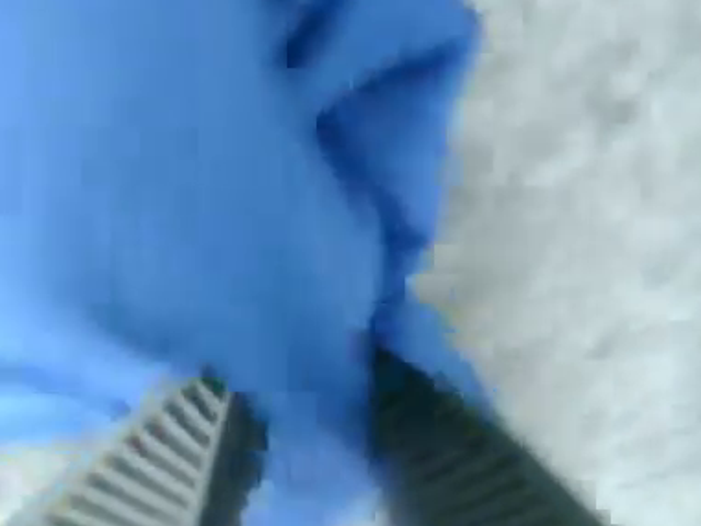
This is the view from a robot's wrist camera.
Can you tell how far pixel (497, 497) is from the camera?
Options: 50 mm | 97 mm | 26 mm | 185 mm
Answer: 97 mm
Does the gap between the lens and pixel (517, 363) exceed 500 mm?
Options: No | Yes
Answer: No
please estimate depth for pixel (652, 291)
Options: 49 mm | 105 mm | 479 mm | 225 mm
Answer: 225 mm
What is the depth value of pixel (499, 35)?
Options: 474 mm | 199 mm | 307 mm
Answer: 199 mm
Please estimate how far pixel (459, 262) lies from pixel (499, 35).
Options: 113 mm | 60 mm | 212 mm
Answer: 60 mm
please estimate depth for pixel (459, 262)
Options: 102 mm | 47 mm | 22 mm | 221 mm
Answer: 221 mm
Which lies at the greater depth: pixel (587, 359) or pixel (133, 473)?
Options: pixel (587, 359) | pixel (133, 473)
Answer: pixel (587, 359)
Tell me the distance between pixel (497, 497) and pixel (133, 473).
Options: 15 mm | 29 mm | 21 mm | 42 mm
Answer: 42 mm
